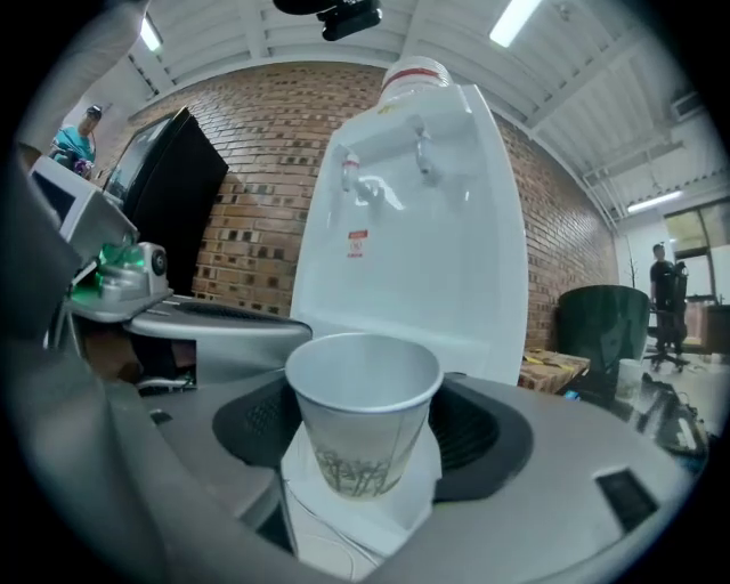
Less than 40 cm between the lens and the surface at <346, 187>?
yes
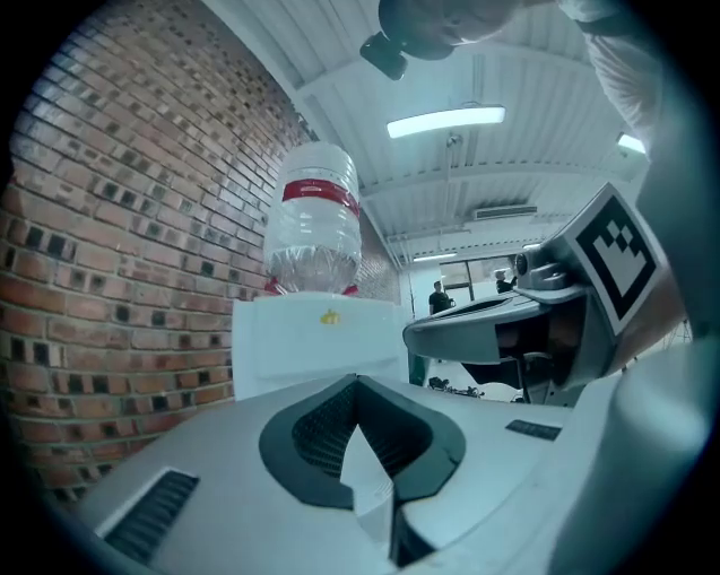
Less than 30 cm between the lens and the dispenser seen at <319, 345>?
yes
